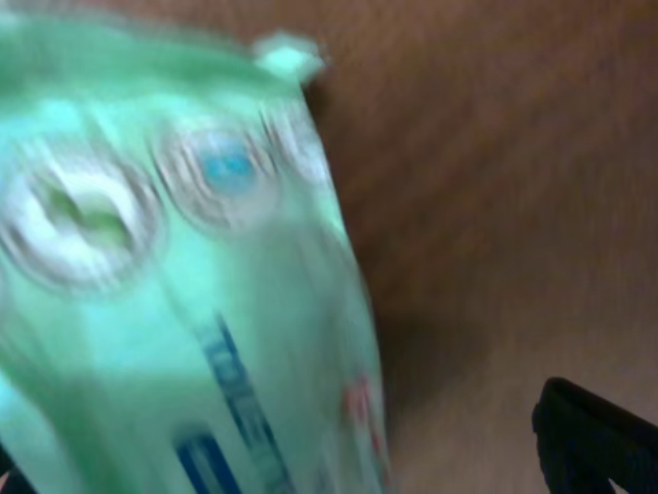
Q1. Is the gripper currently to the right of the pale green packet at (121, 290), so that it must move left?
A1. Yes

